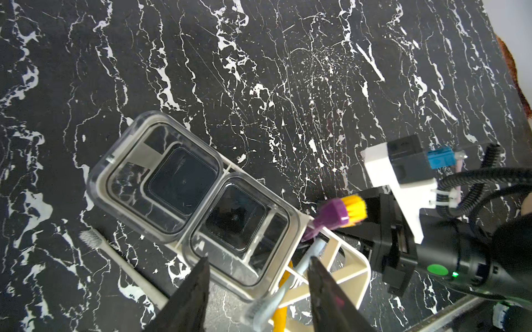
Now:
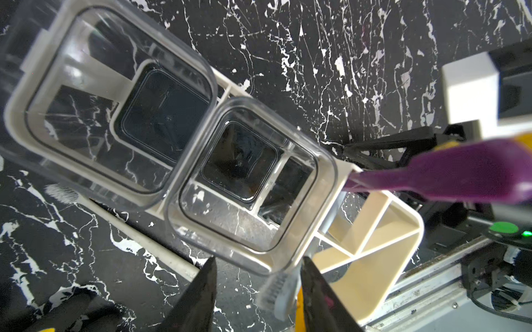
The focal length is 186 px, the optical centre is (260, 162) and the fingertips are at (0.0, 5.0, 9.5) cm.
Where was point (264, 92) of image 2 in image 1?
[256, 163]
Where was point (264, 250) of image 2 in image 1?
[249, 285]
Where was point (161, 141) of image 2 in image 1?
[175, 198]
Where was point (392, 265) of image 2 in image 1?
[352, 298]
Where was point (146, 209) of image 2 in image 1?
[166, 244]
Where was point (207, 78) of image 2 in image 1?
[216, 159]
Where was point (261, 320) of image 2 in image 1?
out of view
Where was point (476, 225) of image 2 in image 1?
[408, 264]
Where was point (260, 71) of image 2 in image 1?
[253, 148]
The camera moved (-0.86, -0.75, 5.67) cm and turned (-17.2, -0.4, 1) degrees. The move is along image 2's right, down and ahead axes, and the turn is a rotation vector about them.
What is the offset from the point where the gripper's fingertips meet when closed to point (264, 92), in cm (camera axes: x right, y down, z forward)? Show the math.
In image 1: (256, 163)
Lens distortion: small, but non-square pixels can throw off triangulation
Depth by eye ~ 19.9 cm
Right of the camera ~ 0.5 cm
Down from the camera ~ -7.0 cm
From the fingertips = (right, down, depth) - fingertips = (0.5, -7.0, 19.9) - (0.0, 5.0, 9.5) = (0.5, -12.0, 10.4) cm
Between the fingers? no
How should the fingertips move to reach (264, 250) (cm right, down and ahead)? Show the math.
In image 1: (249, 285)
Lens distortion: small, but non-square pixels can throw off triangulation
Depth by eye ~ 11.2 cm
Right of the camera ~ 0.3 cm
Down from the camera ~ 5.0 cm
From the fingertips = (right, down, depth) - fingertips = (0.3, 5.0, 11.2) - (0.0, 5.0, 9.5) = (0.3, 0.0, 1.7) cm
Between the fingers? no
